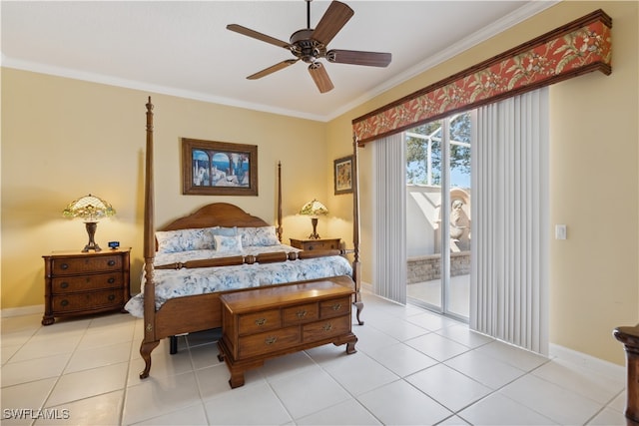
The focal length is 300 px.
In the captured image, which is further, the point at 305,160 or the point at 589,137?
the point at 305,160

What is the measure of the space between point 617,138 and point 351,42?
92.2 inches

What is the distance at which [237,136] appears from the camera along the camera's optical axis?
4660mm

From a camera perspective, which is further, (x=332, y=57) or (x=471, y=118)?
(x=471, y=118)

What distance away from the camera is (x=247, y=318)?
2145 mm

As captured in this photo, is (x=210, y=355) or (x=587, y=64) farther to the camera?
(x=210, y=355)

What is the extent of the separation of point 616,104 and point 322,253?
2.58 metres

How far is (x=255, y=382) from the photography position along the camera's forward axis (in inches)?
84.0

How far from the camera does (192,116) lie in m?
4.33

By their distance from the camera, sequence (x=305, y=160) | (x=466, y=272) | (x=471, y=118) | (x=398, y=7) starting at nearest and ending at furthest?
(x=398, y=7), (x=471, y=118), (x=466, y=272), (x=305, y=160)

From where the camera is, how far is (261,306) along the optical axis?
2.17 meters

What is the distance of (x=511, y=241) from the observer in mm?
2625

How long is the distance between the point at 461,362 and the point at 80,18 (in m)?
4.43

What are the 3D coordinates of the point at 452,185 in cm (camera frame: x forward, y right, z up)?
(342, 155, 32)

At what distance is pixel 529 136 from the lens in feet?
8.13

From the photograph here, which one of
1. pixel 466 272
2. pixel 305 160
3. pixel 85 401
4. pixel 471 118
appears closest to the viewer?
pixel 85 401

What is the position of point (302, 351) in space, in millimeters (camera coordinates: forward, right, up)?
(2582, -153, -1215)

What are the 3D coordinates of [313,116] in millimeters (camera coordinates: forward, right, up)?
(5297, -117, 1739)

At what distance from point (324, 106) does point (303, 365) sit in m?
3.93

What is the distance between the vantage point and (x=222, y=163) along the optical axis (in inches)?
178

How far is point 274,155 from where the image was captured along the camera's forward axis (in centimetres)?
497

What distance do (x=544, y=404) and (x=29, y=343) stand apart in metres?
4.20

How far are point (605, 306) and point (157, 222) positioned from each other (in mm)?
4802
